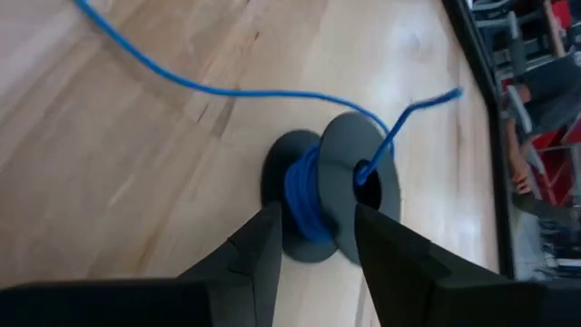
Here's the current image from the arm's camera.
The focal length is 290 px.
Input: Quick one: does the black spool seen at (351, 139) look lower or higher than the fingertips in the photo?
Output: higher
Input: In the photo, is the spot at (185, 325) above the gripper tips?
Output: no
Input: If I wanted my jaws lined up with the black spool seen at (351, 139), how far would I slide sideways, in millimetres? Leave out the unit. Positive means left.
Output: -13
